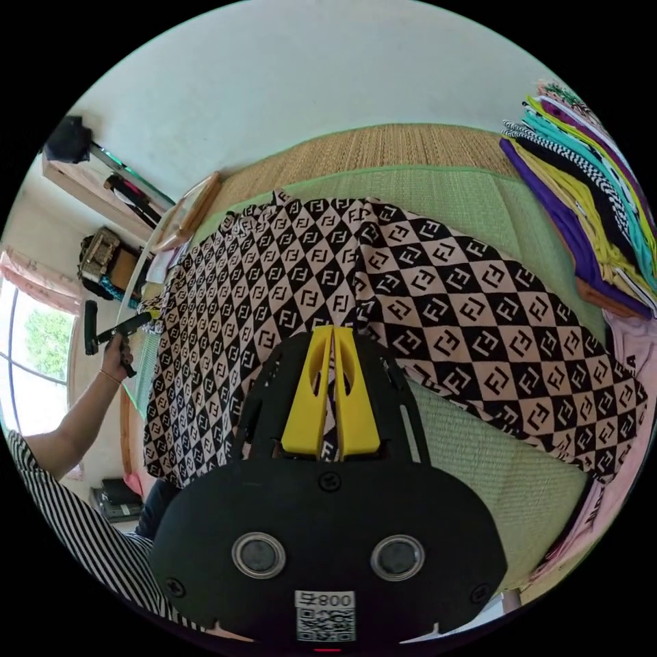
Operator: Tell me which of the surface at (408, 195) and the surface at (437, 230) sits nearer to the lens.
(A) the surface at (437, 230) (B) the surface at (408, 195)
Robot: A
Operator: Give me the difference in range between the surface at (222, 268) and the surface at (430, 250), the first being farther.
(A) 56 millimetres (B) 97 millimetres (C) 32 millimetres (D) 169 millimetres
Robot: D
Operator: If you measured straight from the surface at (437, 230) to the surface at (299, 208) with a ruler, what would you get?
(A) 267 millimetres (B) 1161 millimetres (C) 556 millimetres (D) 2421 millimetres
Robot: A
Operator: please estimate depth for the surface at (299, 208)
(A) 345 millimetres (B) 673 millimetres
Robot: A
